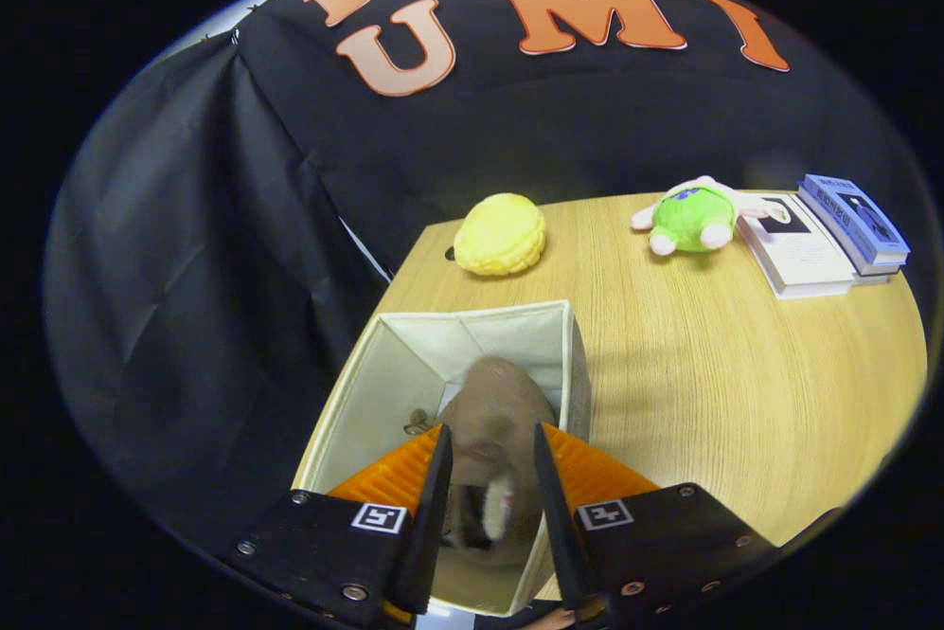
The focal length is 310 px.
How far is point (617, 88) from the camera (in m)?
0.45
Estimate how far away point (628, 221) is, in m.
0.53
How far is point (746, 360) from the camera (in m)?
0.28
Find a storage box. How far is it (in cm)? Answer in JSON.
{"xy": [369, 393], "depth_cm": 26.3}
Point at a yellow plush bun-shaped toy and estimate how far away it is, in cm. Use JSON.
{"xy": [501, 234], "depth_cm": 46.4}
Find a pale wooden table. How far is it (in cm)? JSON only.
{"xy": [731, 365], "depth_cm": 28.4}
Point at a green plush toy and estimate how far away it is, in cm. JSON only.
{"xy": [692, 217], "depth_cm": 34.6}
